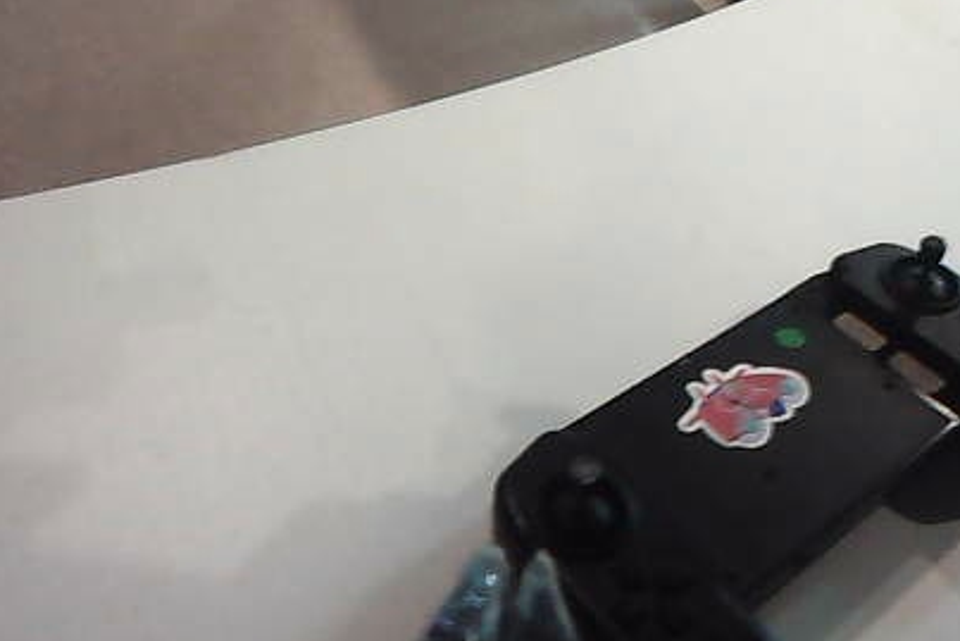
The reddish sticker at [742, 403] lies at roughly 36.1 cm from the camera.
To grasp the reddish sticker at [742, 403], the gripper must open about 3.8 cm.
